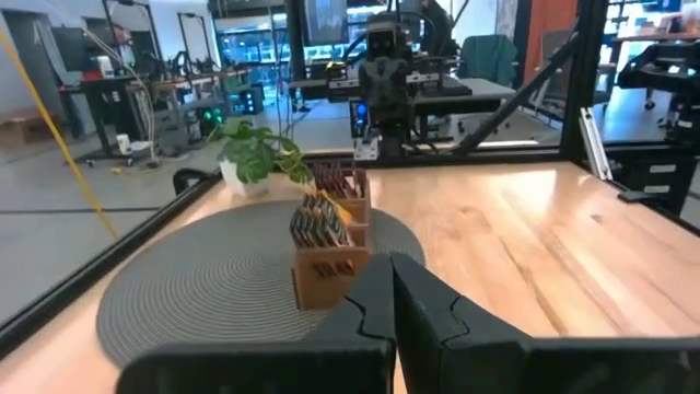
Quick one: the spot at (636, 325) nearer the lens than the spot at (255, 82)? Yes
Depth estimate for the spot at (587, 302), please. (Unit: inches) 13.2 inches
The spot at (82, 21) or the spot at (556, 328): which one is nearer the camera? The spot at (556, 328)
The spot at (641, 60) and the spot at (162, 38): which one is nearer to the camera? The spot at (641, 60)
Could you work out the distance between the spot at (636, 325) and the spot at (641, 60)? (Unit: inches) 29.9 inches
